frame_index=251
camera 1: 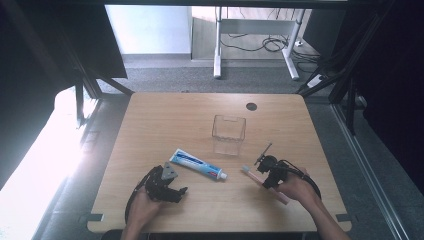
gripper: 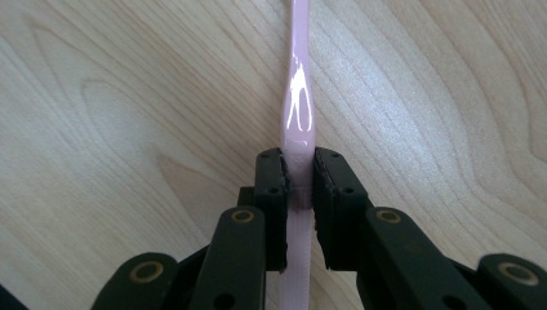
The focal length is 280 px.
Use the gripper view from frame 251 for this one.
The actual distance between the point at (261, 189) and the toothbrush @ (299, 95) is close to 4 cm.
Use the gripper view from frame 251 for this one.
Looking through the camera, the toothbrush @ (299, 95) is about 10 cm away.
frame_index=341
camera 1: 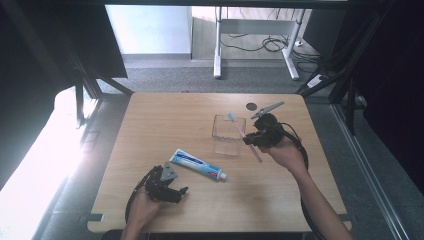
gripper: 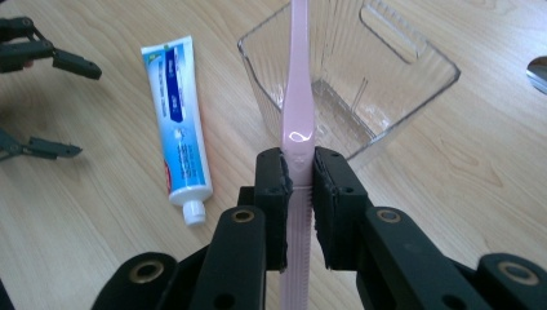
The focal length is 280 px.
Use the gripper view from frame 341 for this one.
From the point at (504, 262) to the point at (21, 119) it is 42 cm.
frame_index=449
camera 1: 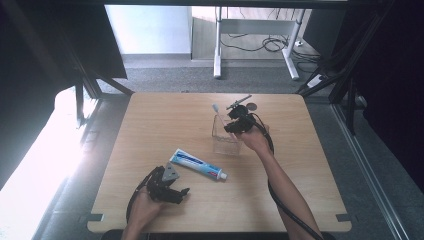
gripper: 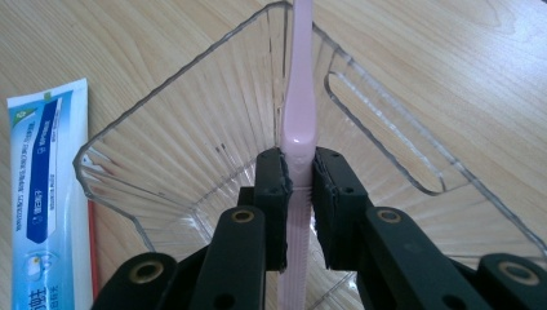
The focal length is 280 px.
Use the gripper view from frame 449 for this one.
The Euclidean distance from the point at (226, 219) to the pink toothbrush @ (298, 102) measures 5 cm.
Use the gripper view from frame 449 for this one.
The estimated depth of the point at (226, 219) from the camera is 7 cm.
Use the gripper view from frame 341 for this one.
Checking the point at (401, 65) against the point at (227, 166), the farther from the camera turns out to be the point at (227, 166).
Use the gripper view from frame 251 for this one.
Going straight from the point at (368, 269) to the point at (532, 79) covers 11 cm.
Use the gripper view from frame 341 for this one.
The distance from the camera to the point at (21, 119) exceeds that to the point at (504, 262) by 25 cm.
